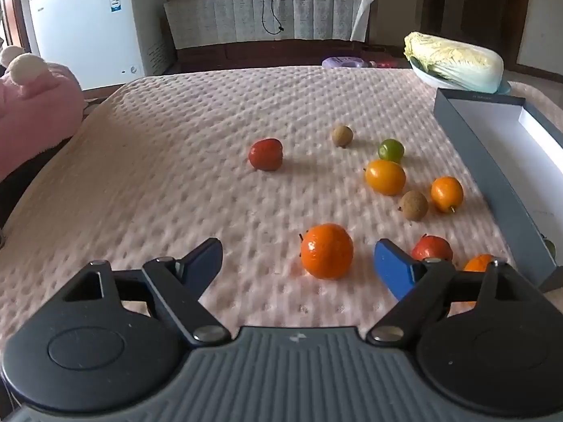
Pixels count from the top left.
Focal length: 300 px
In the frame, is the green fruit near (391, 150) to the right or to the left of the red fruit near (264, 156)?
Right
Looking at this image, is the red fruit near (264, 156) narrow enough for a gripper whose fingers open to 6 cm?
Yes
